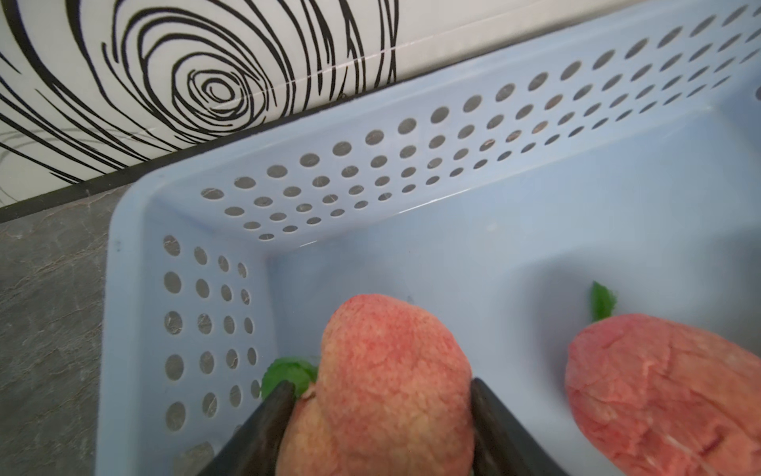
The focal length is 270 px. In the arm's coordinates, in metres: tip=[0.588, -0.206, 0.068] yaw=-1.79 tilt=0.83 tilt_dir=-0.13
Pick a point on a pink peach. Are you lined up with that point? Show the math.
Pink peach: at (387, 338)
Where the gripper would land, going straight down: (378, 391)
Gap right in the image ≈ 0.005 m
Gap up in the image ≈ 0.016 m
Image right, in the arm's axes = (cos(yaw), sin(yaw)) = (cos(-1.79), sin(-1.79)) = (-0.217, -0.976)
Image up, in the arm's axes = (-sin(yaw), cos(yaw)) = (0.976, -0.217)
Move = gap right · image right + gap up · image up = 0.005 · (-0.217, -0.976) + 0.016 · (0.976, -0.217) = (0.015, -0.008) m
New position = tip + move = (0.588, -0.206) + (0.015, -0.008) = (0.603, -0.214) m
Length of the move = √(0.015² + (-0.008)²) = 0.017 m
Lined up (within 0.02 m)? 0.017 < 0.02, so yes
